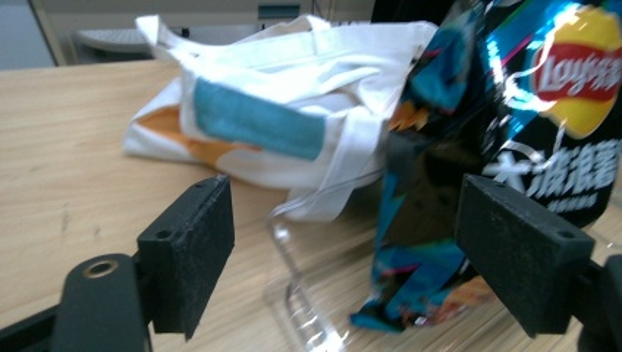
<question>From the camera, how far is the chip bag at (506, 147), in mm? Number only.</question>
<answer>141</answer>
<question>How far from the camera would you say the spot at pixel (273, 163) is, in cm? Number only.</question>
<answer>24.6</answer>
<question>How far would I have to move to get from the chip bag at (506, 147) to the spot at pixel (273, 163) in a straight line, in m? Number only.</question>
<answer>0.157</answer>
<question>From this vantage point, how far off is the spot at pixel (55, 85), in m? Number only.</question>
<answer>0.376</answer>
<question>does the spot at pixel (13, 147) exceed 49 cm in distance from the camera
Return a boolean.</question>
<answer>False</answer>
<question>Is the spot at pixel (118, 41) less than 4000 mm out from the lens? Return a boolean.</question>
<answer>True</answer>
